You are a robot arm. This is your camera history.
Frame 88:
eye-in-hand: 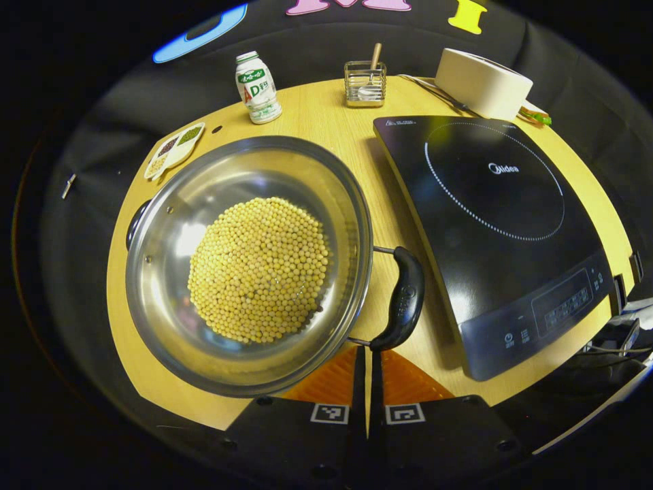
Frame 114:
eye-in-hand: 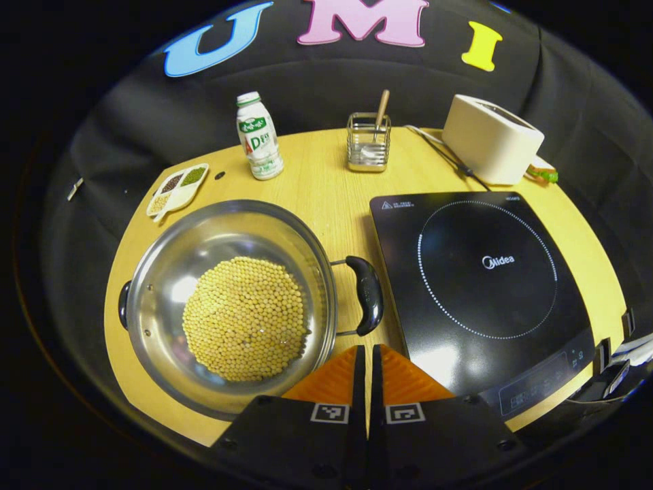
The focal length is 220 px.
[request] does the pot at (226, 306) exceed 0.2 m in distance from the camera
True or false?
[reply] True.
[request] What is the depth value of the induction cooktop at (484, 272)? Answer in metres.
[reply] 0.172 m.
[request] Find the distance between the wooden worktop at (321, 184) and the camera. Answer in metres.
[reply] 0.380 m.
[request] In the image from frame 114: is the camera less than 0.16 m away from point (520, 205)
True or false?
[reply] False.
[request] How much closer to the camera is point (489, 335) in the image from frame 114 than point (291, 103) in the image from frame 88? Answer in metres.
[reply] 0.252 m.
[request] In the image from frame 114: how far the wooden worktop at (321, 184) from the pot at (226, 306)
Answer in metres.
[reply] 0.275 m.
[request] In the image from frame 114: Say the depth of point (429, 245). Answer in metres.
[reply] 0.204 m.
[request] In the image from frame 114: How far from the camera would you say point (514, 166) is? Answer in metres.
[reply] 0.258 m.
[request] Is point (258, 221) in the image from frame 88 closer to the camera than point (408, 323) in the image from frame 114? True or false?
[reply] False.
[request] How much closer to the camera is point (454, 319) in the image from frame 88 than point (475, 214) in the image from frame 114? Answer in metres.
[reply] 0.081 m.
